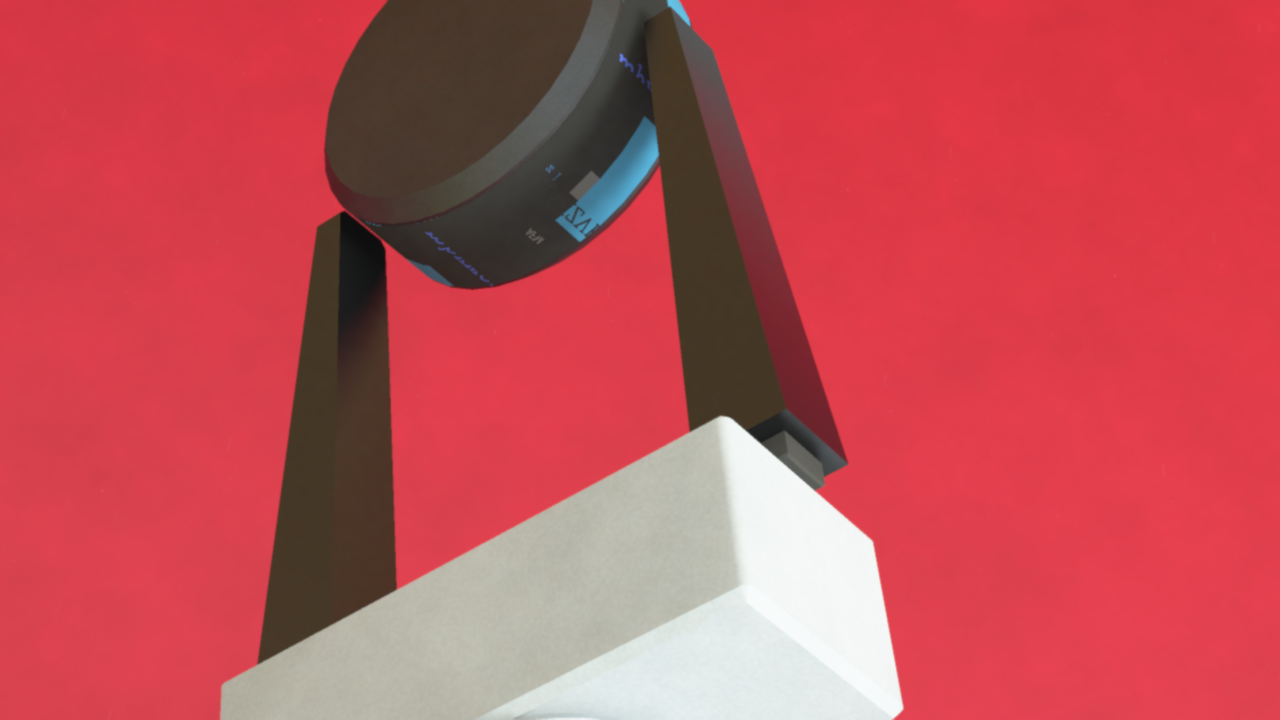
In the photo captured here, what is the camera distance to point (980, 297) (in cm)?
136.6

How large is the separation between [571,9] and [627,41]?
0.014 m

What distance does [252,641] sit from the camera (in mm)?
1219

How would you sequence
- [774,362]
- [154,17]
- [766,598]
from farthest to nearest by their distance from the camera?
[154,17] > [774,362] > [766,598]

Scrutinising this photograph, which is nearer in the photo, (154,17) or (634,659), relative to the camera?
(634,659)

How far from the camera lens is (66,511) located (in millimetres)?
1239

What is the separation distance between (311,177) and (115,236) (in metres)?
0.111

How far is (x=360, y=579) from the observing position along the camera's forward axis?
0.492 meters

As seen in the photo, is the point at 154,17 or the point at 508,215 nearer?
the point at 508,215

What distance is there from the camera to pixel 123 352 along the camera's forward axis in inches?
50.62

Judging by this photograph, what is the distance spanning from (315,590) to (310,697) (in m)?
0.043

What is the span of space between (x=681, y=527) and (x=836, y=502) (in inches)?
35.10

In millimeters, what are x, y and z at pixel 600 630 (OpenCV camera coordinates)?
(-7, 45, 409)

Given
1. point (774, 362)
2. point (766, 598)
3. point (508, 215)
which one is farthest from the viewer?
point (508, 215)

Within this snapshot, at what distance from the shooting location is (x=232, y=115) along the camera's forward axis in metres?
1.363

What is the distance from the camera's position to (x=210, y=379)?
128.4cm

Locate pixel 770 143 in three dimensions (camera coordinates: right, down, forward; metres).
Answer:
(0.074, -0.123, 1.398)

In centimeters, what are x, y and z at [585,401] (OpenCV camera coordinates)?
(-2.9, 2.2, 130.5)

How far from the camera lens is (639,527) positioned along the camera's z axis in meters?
0.416

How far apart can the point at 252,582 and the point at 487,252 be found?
2.407 ft

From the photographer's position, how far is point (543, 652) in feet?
1.359

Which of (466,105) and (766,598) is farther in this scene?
(466,105)

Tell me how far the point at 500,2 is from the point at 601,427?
766mm
